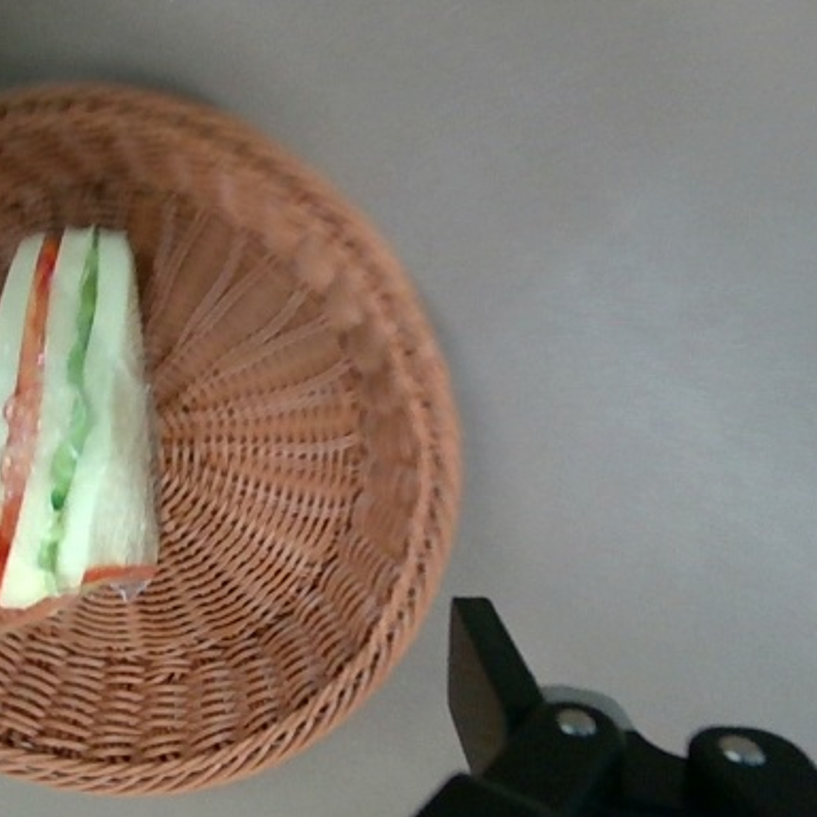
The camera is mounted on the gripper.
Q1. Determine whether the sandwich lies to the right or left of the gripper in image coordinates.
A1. left

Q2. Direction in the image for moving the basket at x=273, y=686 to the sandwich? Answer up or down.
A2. up

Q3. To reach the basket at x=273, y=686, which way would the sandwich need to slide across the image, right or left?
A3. right

